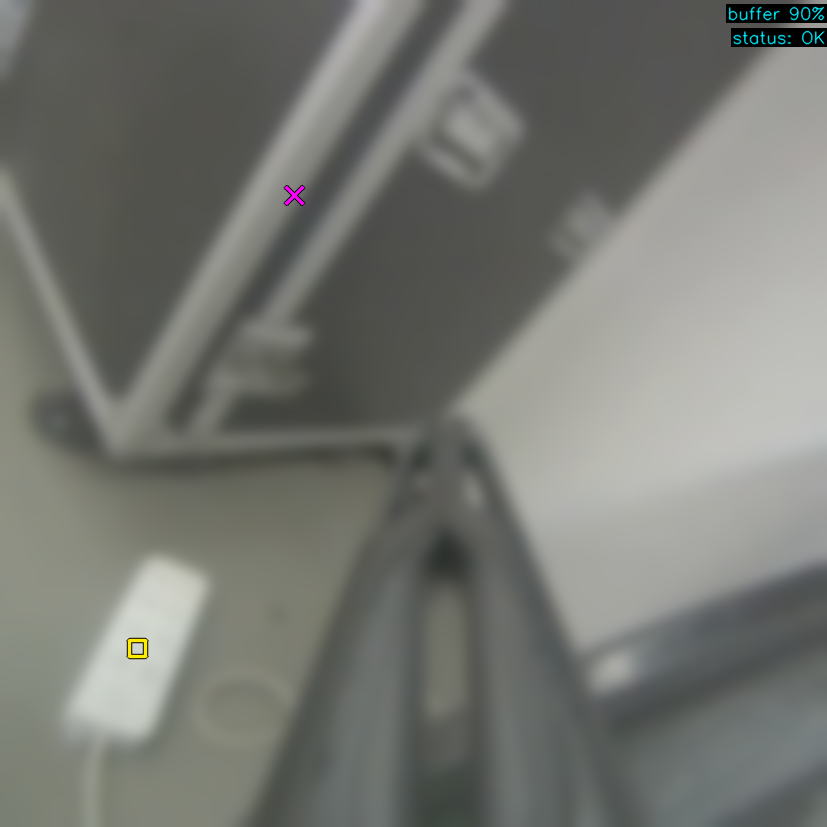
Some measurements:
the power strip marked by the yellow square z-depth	70.0 cm
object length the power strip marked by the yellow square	26.3 cm
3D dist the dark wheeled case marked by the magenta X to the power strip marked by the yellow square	59.8 cm
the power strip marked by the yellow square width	9.7 cm
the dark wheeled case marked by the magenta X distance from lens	67.0 cm
